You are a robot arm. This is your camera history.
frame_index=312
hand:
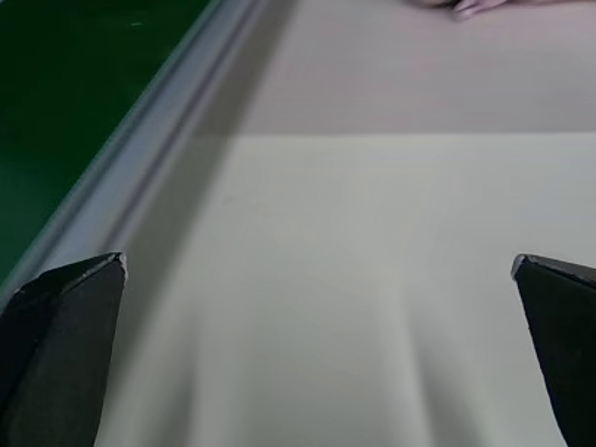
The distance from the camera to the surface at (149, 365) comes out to eighteen centimetres.
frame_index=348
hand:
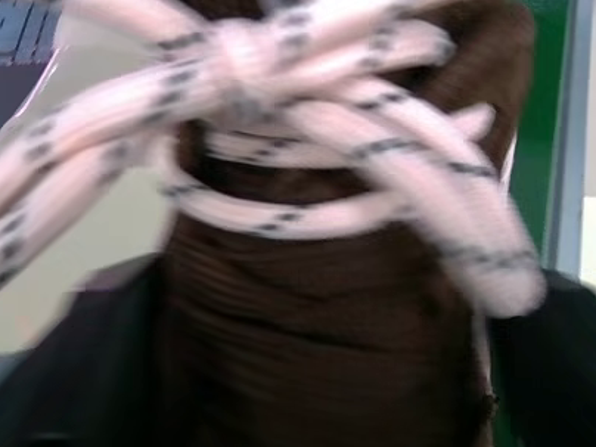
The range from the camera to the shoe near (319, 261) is eight centimetres.
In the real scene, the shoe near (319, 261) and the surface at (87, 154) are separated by three centimetres, point to point.
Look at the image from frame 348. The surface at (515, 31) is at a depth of eight centimetres.
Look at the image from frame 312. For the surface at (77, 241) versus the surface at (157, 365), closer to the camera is the surface at (77, 241).
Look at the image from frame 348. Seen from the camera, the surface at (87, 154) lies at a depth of six centimetres.
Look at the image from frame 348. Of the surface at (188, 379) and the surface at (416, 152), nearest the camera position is the surface at (416, 152).
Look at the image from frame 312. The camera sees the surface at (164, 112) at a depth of eighteen centimetres.
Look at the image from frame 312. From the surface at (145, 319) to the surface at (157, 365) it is two centimetres.
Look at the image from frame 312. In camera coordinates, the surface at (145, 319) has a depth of nineteen centimetres.
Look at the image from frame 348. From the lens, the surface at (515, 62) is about eight centimetres away.
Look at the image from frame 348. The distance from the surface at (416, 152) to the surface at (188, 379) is five centimetres.
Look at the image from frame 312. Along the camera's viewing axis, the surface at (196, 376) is eighteen centimetres out.
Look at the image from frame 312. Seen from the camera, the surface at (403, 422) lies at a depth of seventeen centimetres.
